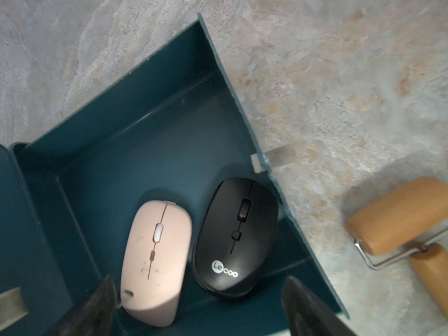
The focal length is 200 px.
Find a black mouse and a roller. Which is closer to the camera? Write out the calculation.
Black mouse: at (234, 243), depth ≈ 15.7 cm
Roller: at (414, 207), depth ≈ 13.2 cm
Depths: 13.2 < 15.7
Closer: roller
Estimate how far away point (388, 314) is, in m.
0.16
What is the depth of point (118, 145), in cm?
20.4
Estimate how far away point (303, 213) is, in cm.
17.2
